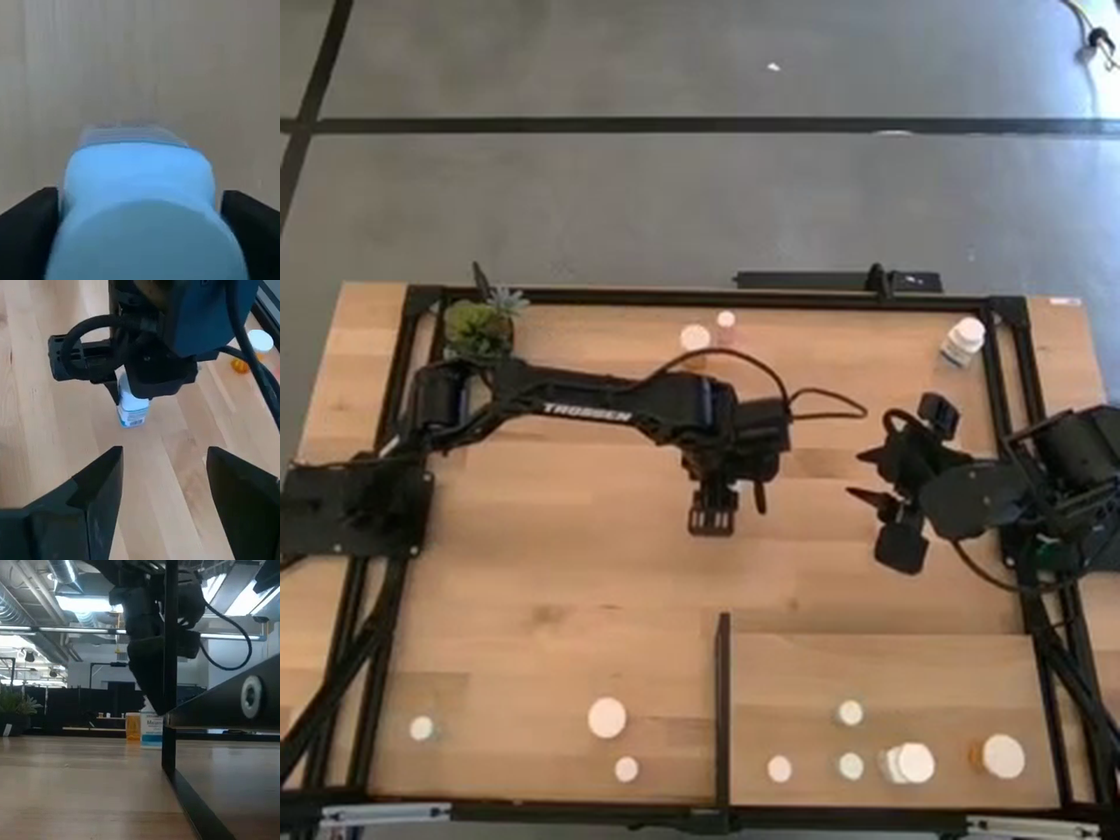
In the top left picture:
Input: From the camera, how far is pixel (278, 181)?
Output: Somewhere near 165 mm.
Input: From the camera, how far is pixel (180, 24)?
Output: Somewhere near 154 mm.
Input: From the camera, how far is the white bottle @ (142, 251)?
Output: Somewhere near 77 mm.
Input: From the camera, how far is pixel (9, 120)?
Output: Somewhere near 154 mm.
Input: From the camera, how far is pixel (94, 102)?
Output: Somewhere near 156 mm.
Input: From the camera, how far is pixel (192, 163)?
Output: Somewhere near 100 mm.
